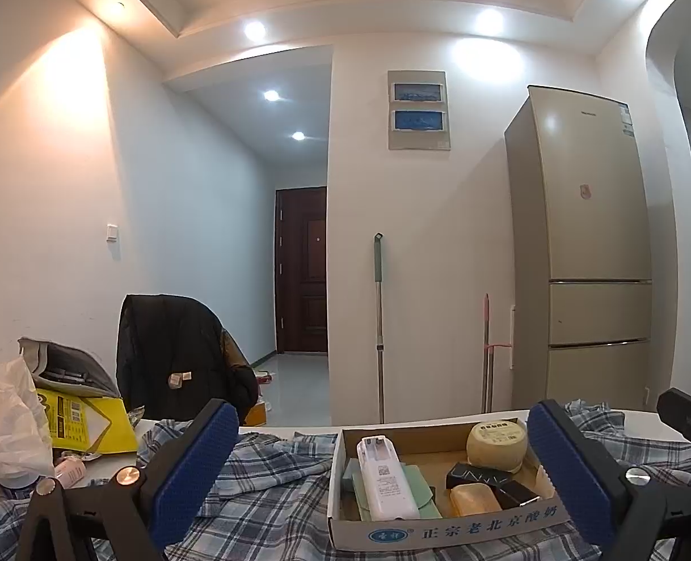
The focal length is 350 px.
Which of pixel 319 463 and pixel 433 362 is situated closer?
pixel 319 463

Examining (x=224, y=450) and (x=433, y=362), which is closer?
(x=224, y=450)

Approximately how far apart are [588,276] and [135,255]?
95.95 inches

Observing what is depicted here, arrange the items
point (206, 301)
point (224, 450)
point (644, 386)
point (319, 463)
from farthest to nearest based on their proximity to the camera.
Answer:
point (206, 301) → point (644, 386) → point (319, 463) → point (224, 450)

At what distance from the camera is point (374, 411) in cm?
169.1

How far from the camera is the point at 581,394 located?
1096 mm

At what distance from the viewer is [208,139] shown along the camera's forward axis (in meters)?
2.802

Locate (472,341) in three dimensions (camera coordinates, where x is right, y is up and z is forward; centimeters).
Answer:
(63.0, -30.1, 163.2)

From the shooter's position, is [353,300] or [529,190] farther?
[353,300]

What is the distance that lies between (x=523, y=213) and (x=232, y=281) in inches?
109.76

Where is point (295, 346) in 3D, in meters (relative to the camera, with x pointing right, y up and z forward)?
(-0.677, -0.871, 4.562)

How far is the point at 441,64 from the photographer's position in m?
1.691

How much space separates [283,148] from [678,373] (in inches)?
162.17

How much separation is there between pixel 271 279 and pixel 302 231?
74.8 cm

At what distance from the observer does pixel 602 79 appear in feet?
4.904

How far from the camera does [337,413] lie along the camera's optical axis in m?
1.728

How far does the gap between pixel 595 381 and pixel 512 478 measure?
1151 millimetres

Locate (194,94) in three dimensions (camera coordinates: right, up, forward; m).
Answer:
(-1.283, 1.544, 2.406)

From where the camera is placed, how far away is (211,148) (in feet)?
9.462

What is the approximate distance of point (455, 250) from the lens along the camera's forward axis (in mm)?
1667

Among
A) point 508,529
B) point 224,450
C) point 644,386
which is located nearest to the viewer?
point 224,450

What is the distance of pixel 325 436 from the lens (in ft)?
1.553

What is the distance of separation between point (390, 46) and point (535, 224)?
54.22 inches
